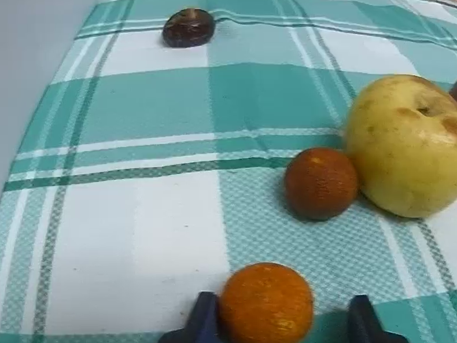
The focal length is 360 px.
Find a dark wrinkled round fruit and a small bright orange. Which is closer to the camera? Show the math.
Dark wrinkled round fruit: at (191, 26), depth ≈ 23.4 cm
Small bright orange: at (264, 303), depth ≈ 10.8 cm
Comparison: 10.8 < 23.4
Closer: small bright orange
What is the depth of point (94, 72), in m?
0.214
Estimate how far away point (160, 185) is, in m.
0.159
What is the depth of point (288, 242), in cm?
14.9
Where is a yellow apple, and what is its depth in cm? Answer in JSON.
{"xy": [409, 136], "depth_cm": 13.6}
